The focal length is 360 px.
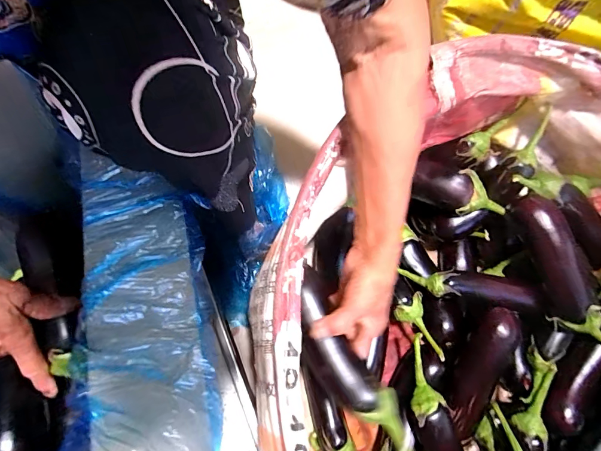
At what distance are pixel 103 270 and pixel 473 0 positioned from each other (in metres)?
0.618

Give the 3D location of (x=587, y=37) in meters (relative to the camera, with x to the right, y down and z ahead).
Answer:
(0.362, -0.237, 0.460)

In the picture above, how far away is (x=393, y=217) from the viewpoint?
1.198ft

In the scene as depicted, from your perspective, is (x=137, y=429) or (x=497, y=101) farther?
(x=497, y=101)

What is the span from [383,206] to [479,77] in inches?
8.54

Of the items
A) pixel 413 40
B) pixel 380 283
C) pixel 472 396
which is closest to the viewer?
pixel 413 40

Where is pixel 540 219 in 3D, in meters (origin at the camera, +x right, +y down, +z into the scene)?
(0.308, -0.008, 0.467)

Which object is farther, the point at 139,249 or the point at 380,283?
the point at 380,283

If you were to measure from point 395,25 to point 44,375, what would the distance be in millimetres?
457

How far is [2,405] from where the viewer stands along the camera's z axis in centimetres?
34.1

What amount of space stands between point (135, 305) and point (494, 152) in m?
0.551

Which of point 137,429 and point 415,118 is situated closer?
point 137,429

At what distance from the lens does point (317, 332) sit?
388 millimetres

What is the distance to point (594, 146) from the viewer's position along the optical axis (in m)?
0.501

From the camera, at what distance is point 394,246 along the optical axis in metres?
0.370

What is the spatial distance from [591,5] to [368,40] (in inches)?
13.50

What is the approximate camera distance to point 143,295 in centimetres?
28.9

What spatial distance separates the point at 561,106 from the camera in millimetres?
496

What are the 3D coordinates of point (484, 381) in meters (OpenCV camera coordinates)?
(0.247, 0.209, 0.486)

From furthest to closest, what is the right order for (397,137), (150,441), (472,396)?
1. (472,396)
2. (397,137)
3. (150,441)

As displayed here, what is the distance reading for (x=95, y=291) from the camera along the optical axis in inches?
10.89

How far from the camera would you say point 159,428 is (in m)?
0.240

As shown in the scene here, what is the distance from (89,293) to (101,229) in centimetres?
5.5
